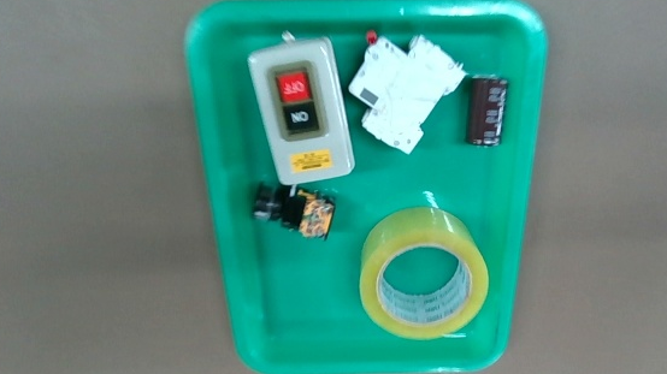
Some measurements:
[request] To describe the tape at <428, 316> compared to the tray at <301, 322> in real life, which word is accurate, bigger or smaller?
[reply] smaller
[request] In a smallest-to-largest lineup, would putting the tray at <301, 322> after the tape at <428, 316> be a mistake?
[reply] no
